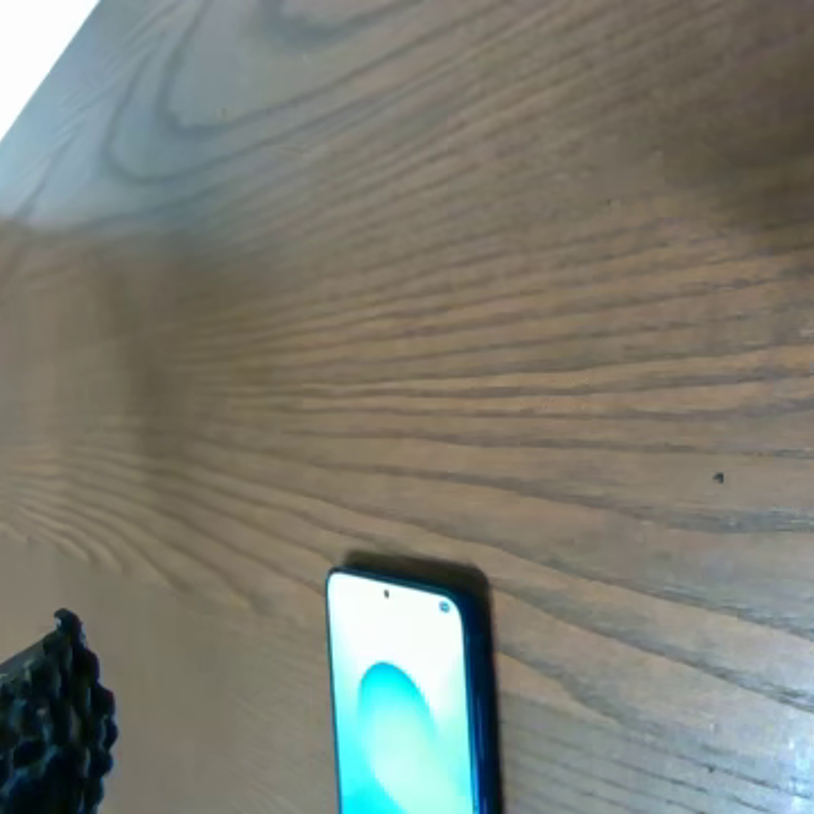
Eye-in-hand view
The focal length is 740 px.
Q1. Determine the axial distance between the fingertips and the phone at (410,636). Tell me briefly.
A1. About 10.7 cm along the axis.

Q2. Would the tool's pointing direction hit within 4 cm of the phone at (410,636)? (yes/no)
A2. no

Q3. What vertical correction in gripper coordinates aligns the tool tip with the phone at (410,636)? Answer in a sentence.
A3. Go 9.1 cm down.

